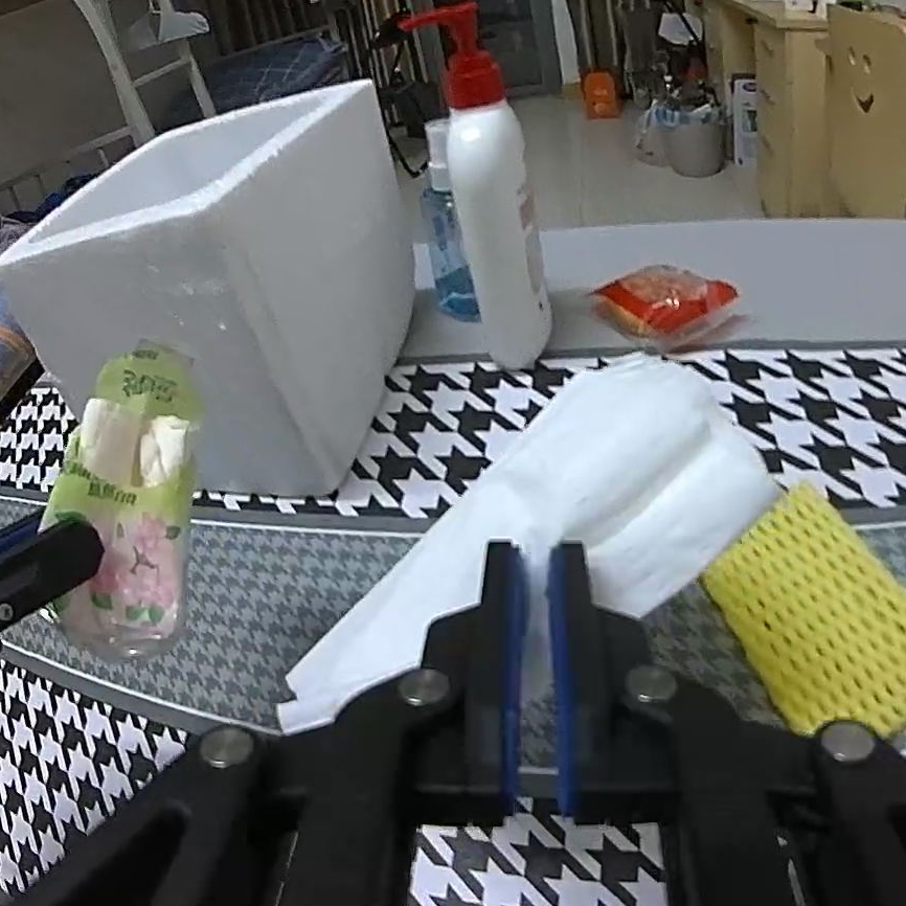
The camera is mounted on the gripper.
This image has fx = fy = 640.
Is the left half of the image free of the red packet at <662, 300>? yes
In a mirrored copy of this image, which would be further right, the white pump bottle at <495, 217> or the red packet at <662, 300>? the white pump bottle
